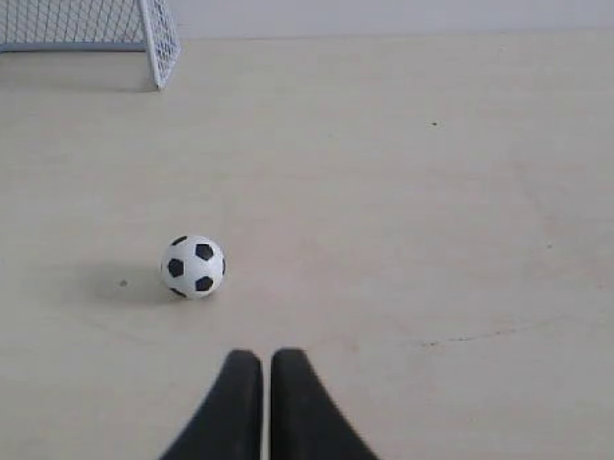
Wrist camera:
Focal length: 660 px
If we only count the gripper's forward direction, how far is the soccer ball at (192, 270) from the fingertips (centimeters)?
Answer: Roughly 22.2 cm ahead of the tips.
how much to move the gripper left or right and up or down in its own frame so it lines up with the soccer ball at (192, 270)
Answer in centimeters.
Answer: You'd move 4.0 cm to the left and 7.7 cm down.
